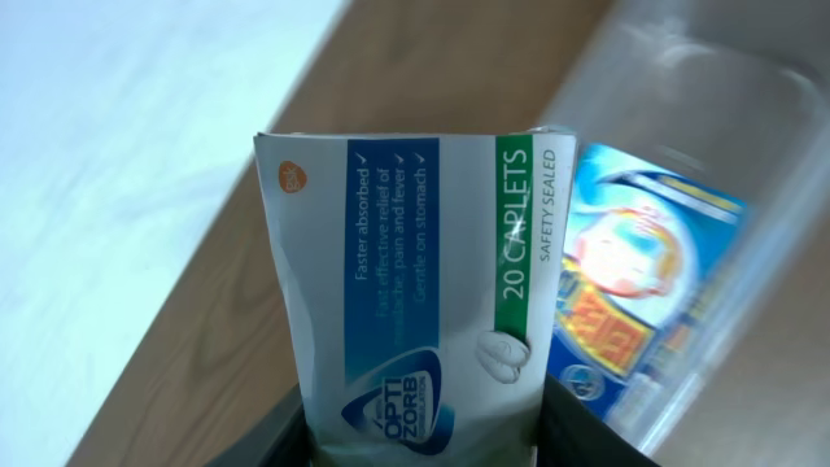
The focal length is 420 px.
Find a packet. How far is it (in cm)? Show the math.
Position in the image: (416, 219)
Edges: (285, 300), (555, 299)
Size in the image = √((555 - 285)² + (300 - 299)²) = 270 px
Real size ≈ 4.2 cm
Depth = focal length × real size / size in the image = 420 × 4.2 / 270 = 6.5 cm
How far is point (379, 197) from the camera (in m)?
0.06
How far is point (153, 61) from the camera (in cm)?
34.9
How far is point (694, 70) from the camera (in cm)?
31.3
